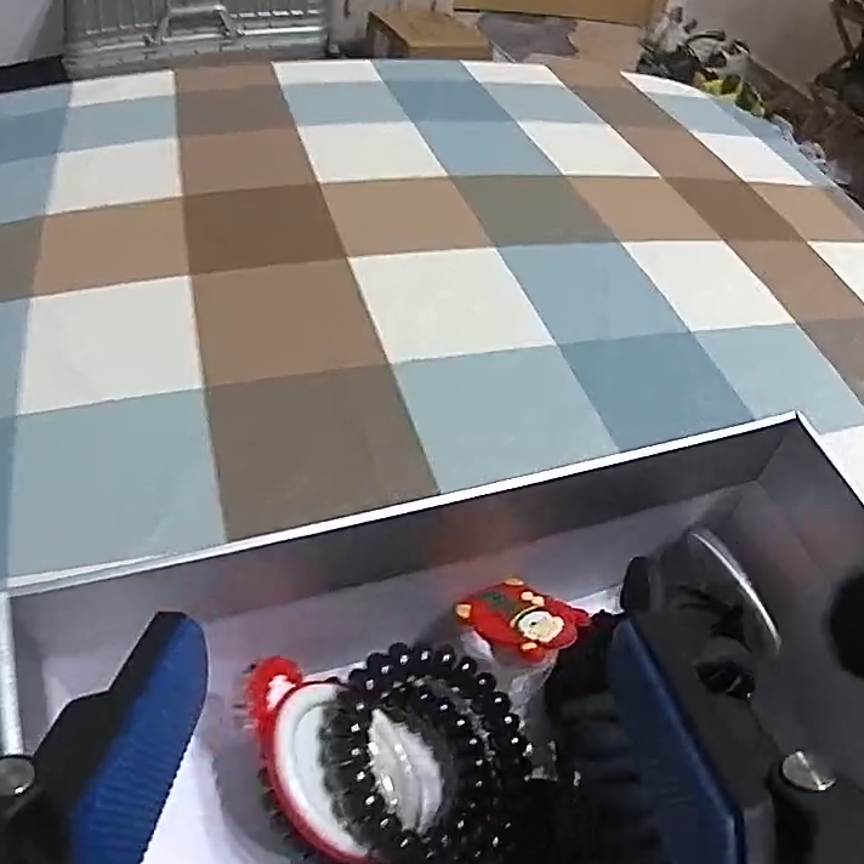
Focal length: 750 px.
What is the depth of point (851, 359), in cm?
29.4
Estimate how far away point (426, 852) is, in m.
0.131
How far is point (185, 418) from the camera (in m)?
0.229
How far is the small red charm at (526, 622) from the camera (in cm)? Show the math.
Real span ≈ 2.5 cm
Endpoints: (471, 595), (569, 644)
Span in the image = √((569 − 471)² + (644 − 595)²) = 110 px
Depth = focal length × real span / span in the image = 750 × 2.5 / 110 = 17.0 cm
